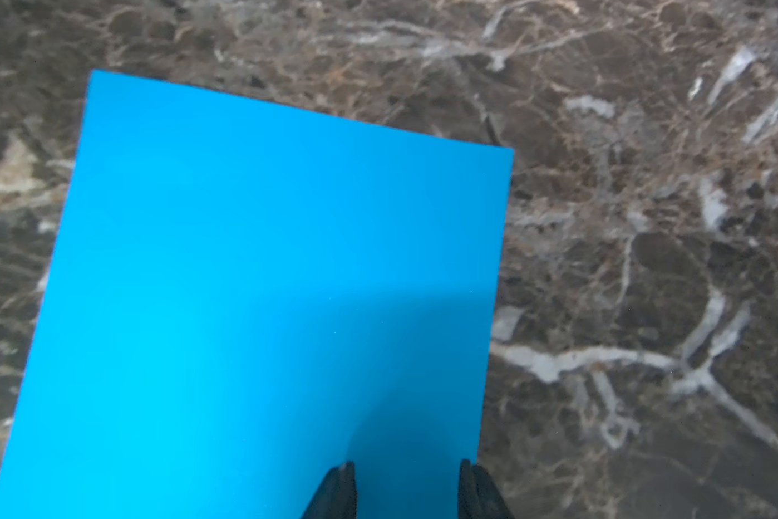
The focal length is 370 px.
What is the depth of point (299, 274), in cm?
10.4
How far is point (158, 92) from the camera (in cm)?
10.6
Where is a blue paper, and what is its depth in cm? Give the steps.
Position in the image: (264, 328)
Edges: (39, 318), (485, 372)
Apparent span = √((485 − 39)² + (372 − 318)²) = 449 px
Real span ≈ 12.0 cm
Distance = focal length × real span / apparent span = 370 × 12.0 / 449 = 9.9 cm
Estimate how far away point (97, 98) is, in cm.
10.4
